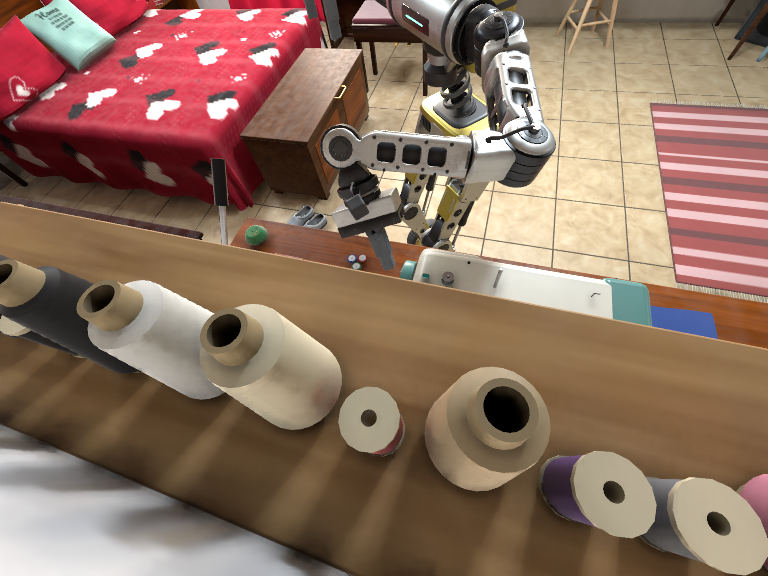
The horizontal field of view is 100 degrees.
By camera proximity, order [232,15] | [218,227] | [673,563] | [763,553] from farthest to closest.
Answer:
[232,15] → [218,227] → [673,563] → [763,553]

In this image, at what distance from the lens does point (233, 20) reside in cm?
251.8

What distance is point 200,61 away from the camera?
2240 mm

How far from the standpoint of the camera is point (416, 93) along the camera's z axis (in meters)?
2.655

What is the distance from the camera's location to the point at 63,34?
2263mm

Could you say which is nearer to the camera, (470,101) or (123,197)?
(470,101)

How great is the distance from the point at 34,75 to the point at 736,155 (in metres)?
4.527

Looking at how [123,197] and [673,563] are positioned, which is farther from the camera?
[123,197]

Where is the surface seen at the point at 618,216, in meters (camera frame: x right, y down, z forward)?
(1.334, -0.407, 1.839)

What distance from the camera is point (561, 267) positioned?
67.73 inches

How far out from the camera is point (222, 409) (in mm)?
240

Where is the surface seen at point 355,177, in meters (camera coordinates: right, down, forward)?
(-0.043, -0.168, 0.492)

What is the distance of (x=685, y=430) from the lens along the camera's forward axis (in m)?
0.201

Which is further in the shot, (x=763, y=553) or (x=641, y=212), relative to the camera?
(x=641, y=212)

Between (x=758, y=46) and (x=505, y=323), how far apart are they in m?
3.985

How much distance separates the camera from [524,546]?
0.183 m

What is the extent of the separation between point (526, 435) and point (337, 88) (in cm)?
227.8

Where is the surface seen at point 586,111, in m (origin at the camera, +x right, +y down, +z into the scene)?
(1.447, -1.261, 2.310)

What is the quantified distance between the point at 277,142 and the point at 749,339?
6.643 feet

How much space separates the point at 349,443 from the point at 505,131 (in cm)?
50.5

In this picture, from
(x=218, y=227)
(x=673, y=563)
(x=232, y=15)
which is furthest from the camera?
(x=232, y=15)

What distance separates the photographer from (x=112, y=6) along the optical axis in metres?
2.529

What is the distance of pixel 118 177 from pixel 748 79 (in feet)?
14.729
